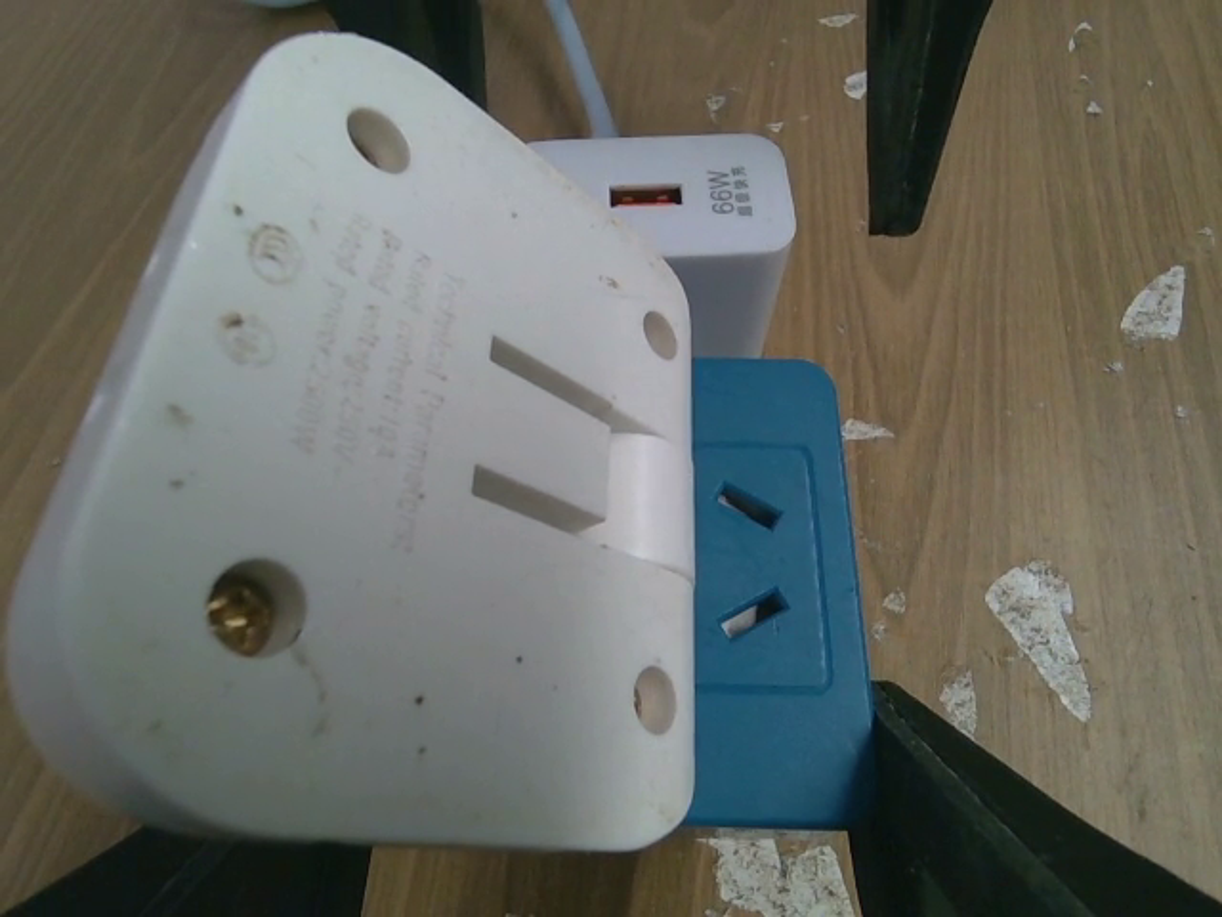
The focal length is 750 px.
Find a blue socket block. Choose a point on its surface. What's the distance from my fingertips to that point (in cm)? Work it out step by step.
Where the fingertips would meet: pixel (614, 735), depth ≈ 9.5 cm
Blue socket block: pixel (783, 667), depth ≈ 8.2 cm
Forward = object depth - fingertip depth = 8.2 - 9.5 = -1.3 cm
Right of the fingertips ≈ 1.9 cm
Down from the fingertips ≈ -1.2 cm
Total distance = sqrt(forward^2 + right^2 + down^2) = sqrt((-1.3)^2 + 1.9^2 + (-1.2)^2) = 2.6 cm
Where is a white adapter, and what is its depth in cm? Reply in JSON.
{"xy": [354, 587], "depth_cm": 5.2}
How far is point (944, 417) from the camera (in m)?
0.189
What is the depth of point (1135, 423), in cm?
18.1
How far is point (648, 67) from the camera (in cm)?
26.6
